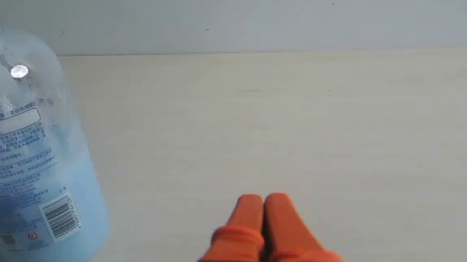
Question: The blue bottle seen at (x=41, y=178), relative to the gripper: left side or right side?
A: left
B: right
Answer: A

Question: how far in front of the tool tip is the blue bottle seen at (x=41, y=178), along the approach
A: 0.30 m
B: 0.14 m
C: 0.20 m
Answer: B

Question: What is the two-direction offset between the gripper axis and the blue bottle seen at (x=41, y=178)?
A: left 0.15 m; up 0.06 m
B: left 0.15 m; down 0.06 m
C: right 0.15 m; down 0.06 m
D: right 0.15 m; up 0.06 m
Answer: B

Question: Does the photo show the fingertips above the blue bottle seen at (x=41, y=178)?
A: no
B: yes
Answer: A

